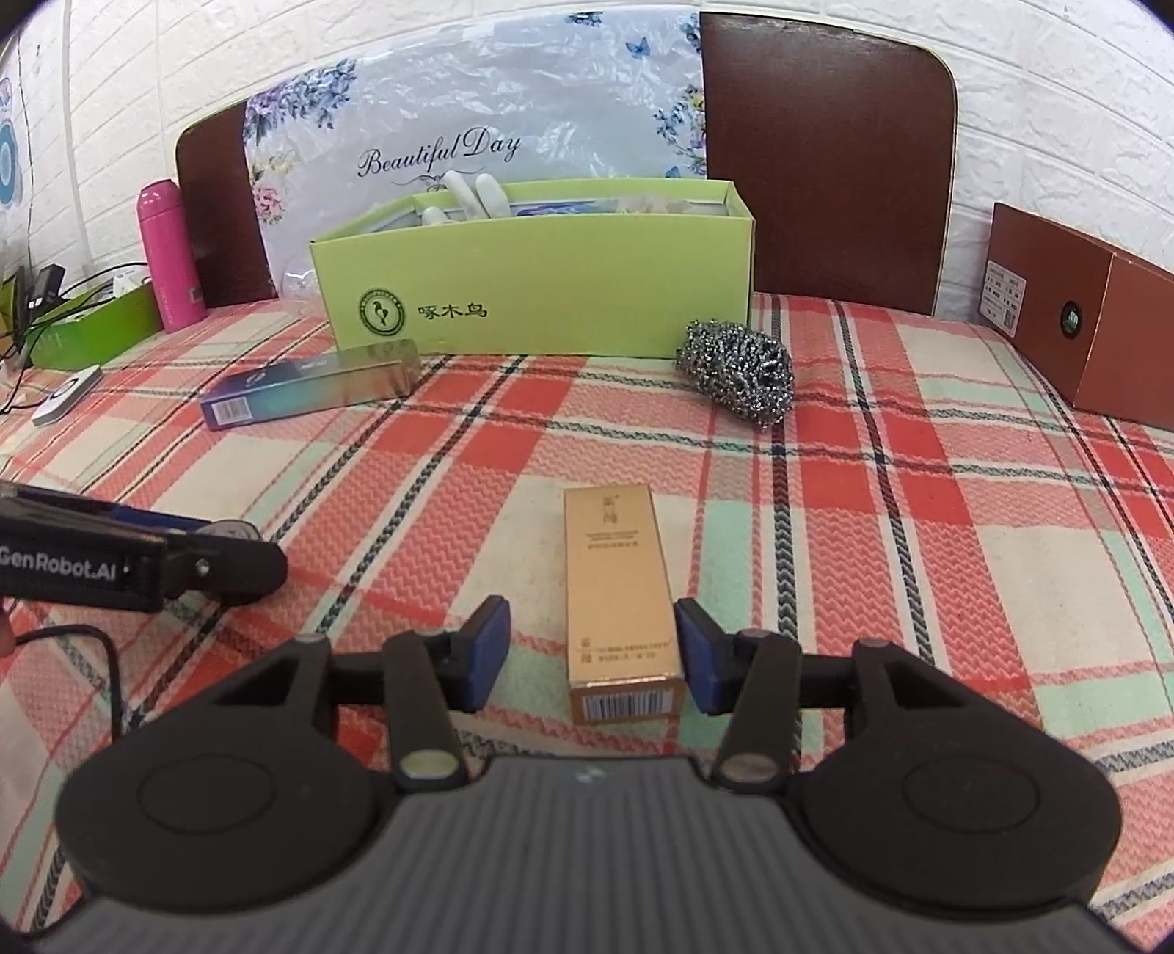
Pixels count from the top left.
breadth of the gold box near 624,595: 0.03 m
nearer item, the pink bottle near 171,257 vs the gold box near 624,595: the gold box
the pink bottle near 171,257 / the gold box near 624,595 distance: 0.68 m
